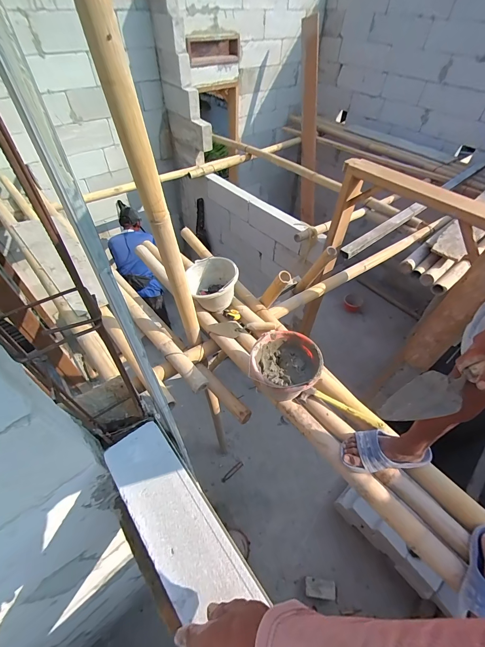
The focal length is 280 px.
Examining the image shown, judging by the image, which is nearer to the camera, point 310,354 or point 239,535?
point 310,354

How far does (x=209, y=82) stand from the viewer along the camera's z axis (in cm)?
225.1

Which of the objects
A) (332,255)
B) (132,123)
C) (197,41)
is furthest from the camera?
(197,41)

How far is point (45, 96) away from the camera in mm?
1833

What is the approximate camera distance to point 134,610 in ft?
5.448

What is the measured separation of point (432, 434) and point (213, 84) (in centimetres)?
273.6

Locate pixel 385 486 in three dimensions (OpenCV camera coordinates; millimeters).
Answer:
(433, 490, 849)

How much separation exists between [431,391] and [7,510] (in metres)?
0.739

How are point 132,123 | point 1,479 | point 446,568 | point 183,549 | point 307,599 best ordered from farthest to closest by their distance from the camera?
point 307,599, point 446,568, point 132,123, point 183,549, point 1,479

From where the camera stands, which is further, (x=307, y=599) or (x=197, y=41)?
(x=197, y=41)

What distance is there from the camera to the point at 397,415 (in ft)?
1.879

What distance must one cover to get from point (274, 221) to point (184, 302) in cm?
123.4

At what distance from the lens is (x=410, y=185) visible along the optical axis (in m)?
1.649

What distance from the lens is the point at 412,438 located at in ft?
2.645

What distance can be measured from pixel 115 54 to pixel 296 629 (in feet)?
2.857

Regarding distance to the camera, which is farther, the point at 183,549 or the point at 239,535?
the point at 239,535

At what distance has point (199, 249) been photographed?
1543 mm

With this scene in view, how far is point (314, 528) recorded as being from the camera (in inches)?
81.83

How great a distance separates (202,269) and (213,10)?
1953 millimetres

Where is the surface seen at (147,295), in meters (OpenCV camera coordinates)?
(-0.807, -0.240, 2.388)

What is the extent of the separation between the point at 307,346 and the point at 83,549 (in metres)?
0.833

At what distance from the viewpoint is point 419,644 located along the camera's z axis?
19.1cm

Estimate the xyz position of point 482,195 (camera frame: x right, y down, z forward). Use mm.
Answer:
(1536, -815, 1798)
